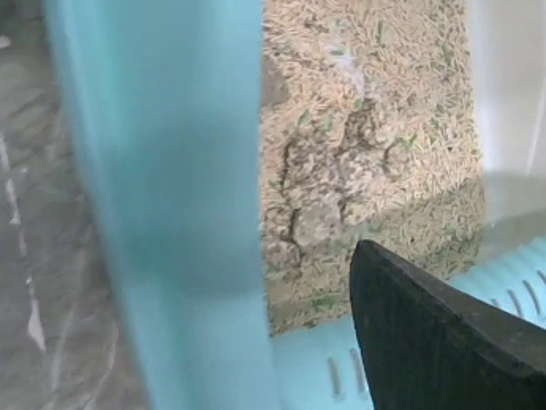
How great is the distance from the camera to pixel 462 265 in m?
0.453

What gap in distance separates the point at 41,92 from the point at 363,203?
20.2 cm

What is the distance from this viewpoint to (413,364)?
0.110 meters

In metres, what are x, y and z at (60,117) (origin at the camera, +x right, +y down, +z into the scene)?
(-0.104, -0.043, 0.294)

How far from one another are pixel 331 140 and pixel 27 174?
0.178m

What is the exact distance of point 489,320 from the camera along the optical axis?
10.0 cm

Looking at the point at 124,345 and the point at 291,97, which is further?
the point at 291,97

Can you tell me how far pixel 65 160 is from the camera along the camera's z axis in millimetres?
298

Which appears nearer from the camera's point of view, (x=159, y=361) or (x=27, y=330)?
(x=159, y=361)

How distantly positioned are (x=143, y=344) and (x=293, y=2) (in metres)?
0.220

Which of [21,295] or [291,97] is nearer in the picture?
[21,295]

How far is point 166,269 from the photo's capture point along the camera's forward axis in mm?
220

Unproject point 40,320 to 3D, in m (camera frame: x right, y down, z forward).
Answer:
(-0.115, 0.058, 0.299)

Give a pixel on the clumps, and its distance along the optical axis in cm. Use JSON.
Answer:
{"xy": [325, 173], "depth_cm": 37.3}

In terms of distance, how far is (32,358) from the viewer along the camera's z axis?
298 millimetres

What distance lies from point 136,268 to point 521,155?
317mm

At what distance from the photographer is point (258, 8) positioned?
18.1cm

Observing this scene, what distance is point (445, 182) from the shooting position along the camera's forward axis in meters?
0.436
